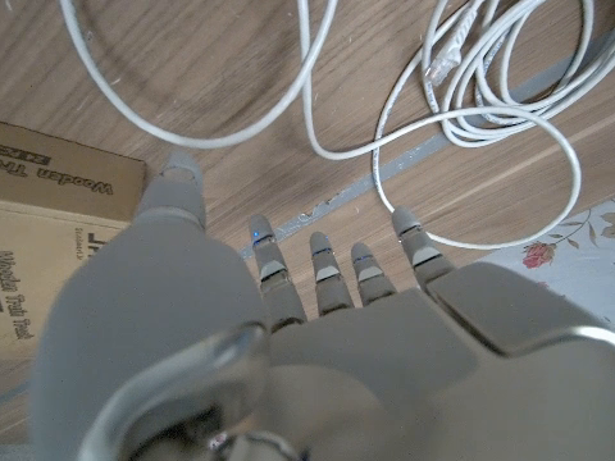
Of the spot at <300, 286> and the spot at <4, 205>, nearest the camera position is the spot at <4, 205>.
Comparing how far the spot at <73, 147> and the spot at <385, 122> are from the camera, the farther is the spot at <385, 122>.
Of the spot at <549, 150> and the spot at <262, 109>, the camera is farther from the spot at <549, 150>.
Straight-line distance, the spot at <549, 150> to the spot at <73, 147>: 45.0 centimeters.
